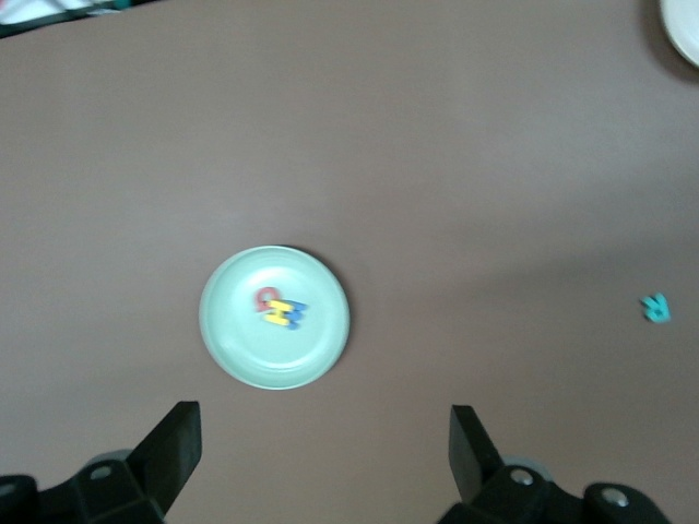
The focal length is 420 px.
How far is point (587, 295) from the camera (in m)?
0.57
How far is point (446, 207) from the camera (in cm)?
57.2
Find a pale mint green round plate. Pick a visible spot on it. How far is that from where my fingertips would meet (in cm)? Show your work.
Where the fingertips would meet: pixel (326, 426), depth ≈ 16.4 cm
Pale mint green round plate: pixel (273, 310), depth ≈ 58.7 cm
Ahead = object depth - fingertip depth = 58.7 - 16.4 = 42.3 cm
Right of the fingertips ≈ -10.0 cm
Down from the fingertips ≈ -0.1 cm
Straight-line distance = sqrt(ahead^2 + right^2 + down^2) = sqrt(42.3^2 + (-10.0)^2 + (-0.1)^2) = 43.5 cm
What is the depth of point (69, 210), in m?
0.60
